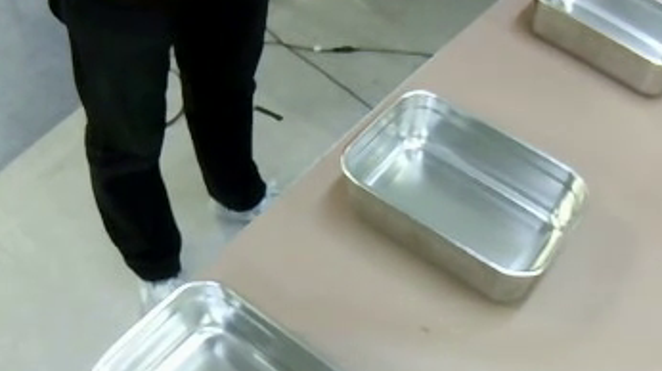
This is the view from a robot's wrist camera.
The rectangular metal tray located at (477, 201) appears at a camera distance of fifty-eight centimetres.
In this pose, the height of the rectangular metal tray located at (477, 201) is five centimetres.
